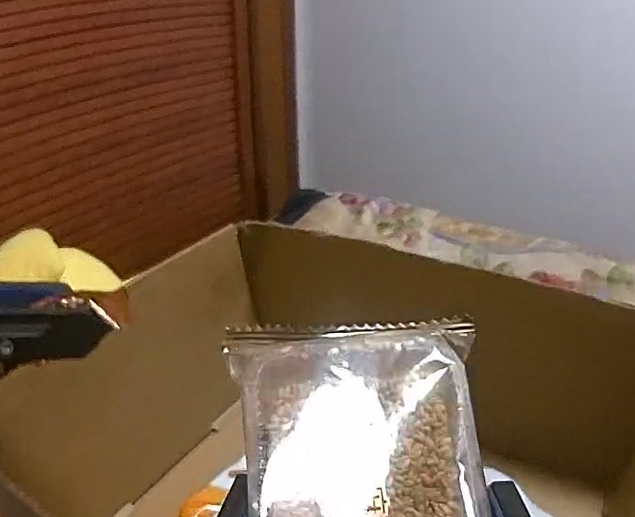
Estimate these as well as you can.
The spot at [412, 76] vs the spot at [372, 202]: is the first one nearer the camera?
No
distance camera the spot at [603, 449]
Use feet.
1.0 feet
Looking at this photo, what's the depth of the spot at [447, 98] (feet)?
6.5 feet
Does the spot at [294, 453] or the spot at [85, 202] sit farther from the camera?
The spot at [85, 202]
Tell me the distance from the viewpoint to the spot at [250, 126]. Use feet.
4.3 feet
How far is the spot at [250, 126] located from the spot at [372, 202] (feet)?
1.1 feet
